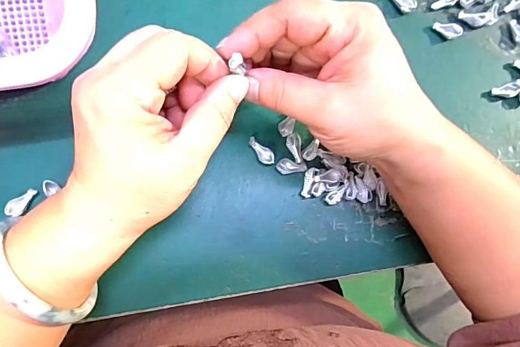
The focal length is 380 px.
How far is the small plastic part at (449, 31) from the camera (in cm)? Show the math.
Edges: (432, 29), (463, 30)
Real size ≈ 2.4 cm
Size in pixels = √((463 − 432)² + (30 − 29)²) = 31 px
Distance = focal length × real size ÷ size in pixels = 380 × 2.4 ÷ 31 = 29.4 cm
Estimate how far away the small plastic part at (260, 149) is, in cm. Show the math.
Edges: (248, 143), (274, 162)
Real size ≈ 2.3 cm
Size in pixels = √((274 − 248)² + (162 − 143)²) = 32 px
Distance = focal length × real size ÷ size in pixels = 380 × 2.3 ÷ 32 = 27.3 cm
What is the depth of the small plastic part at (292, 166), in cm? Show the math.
Edges: (275, 167), (306, 167)
Real size ≈ 2.2 cm
Size in pixels = 306 − 275 = 31 px
Distance = focal length × real size ÷ size in pixels = 380 × 2.2 ÷ 31 = 27.0 cm
